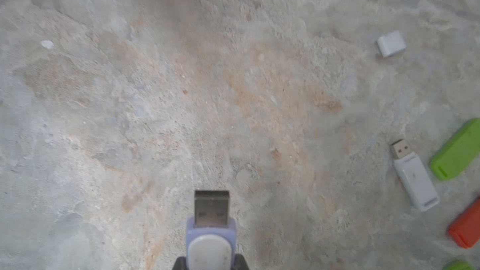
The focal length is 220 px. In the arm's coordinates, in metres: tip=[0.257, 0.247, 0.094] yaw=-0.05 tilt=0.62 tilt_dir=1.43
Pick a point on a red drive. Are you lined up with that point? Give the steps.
Red drive: pixel (463, 237)
Going straight down, the gripper lands at: (210, 265)
Offset right in the image ~ 0.209 m
Offset up in the image ~ -0.008 m, after correcting for the viewing angle (in raw pixels, the point is above the landing spot)
Image right, in the arm's axes = (cos(yaw), sin(yaw)) = (cos(-0.05), sin(-0.05)) = (0.999, -0.050)
Image up, in the arm's axes = (-sin(yaw), cos(yaw)) = (0.050, 0.999)
Move = offset right * image right + offset up * image up = 0.209 * (0.999, -0.050) + (-0.008) * (0.050, 0.999) = (0.208, -0.018) m
New position = tip + move = (0.257, 0.247) + (0.208, -0.018) = (0.465, 0.229) m
Length of the move = sqrt(0.208**2 + (-0.018)**2) = 0.209 m
Lined up (within 0.02 m)? 0.209 >= 0.02, so no
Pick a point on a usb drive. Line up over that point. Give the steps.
Usb drive: pixel (407, 163)
Going straight down, the gripper lands at: (210, 265)
Offset right in the image ~ 0.166 m
Offset up in the image ~ 0.046 m
Image right, in the arm's axes = (cos(yaw), sin(yaw)) = (cos(-0.05), sin(-0.05)) = (0.999, -0.050)
Image up, in the arm's axes = (-sin(yaw), cos(yaw)) = (0.050, 0.999)
Move = offset right * image right + offset up * image up = 0.166 * (0.999, -0.050) + 0.046 * (0.050, 0.999) = (0.168, 0.038) m
New position = tip + move = (0.257, 0.247) + (0.168, 0.038) = (0.425, 0.285) m
Length of the move = sqrt(0.168**2 + 0.038**2) = 0.172 m
Lined up already (within 0.02 m)? 0.172 >= 0.02, so no
